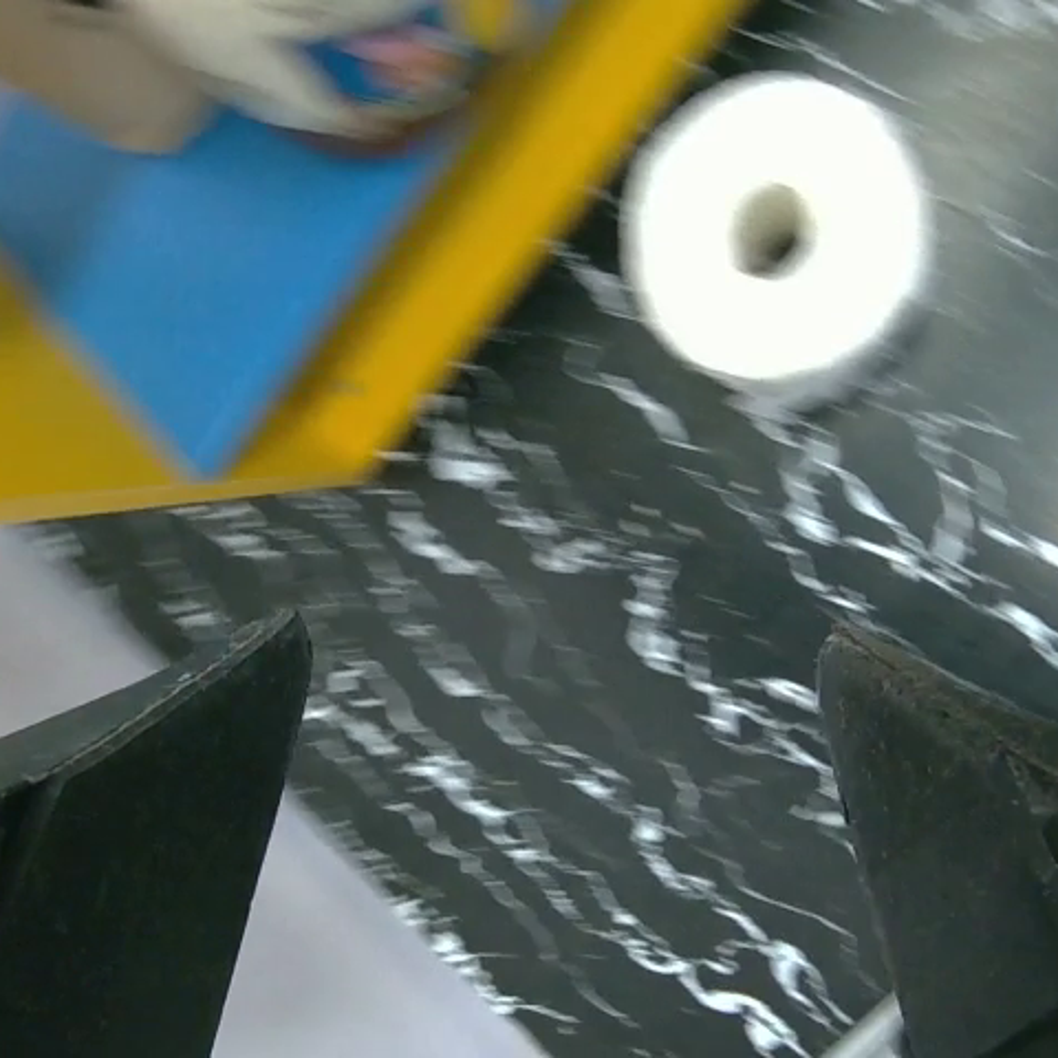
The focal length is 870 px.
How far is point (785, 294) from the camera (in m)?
0.33
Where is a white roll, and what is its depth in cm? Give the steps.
Position in the image: (772, 236)
Edges: (703, 372), (843, 92)
Apparent size = sqrt((843 - 703)^2 + (372 - 92)^2) = 313 px
Real size ≈ 11.3 cm
Distance from the camera = focal length * real size / apparent size = 870 * 11.3 / 313 = 31.4 cm
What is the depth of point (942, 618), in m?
0.42
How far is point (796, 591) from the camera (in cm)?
44.1
